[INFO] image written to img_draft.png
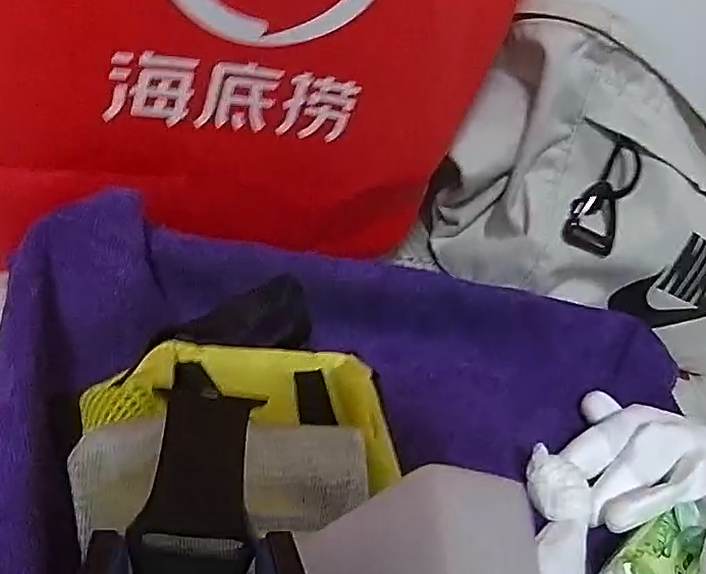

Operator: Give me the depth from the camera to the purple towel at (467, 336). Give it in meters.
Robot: Somewhere near 0.306 meters.
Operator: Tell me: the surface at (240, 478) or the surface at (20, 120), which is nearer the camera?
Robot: The surface at (240, 478) is nearer.
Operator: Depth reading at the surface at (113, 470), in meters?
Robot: I'd say 0.146 meters.
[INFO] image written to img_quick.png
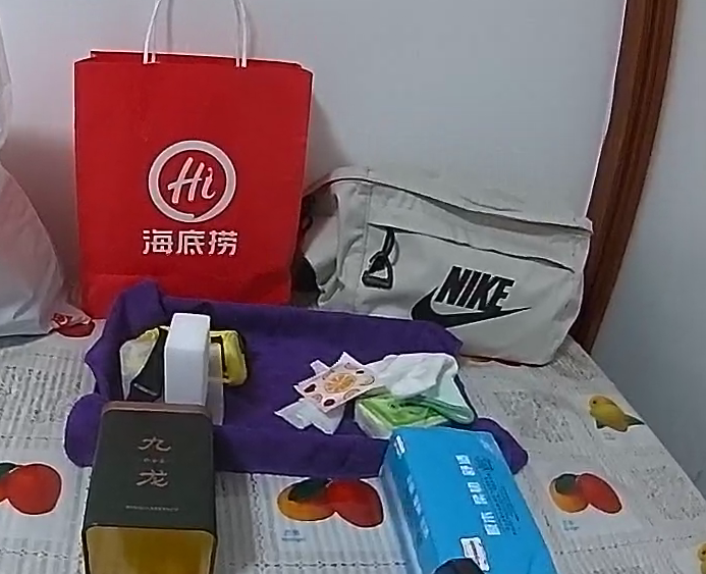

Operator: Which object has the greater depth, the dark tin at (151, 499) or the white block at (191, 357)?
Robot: The white block, I'd say.
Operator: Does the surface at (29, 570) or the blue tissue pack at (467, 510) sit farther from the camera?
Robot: That's the blue tissue pack at (467, 510).
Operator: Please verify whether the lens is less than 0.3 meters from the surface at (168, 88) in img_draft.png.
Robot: Yes.
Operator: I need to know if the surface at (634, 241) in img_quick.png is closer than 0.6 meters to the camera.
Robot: No.
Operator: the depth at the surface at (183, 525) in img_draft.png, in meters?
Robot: Approximately 0.116 meters.
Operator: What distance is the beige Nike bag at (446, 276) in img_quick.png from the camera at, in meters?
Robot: Approximately 0.677 meters.
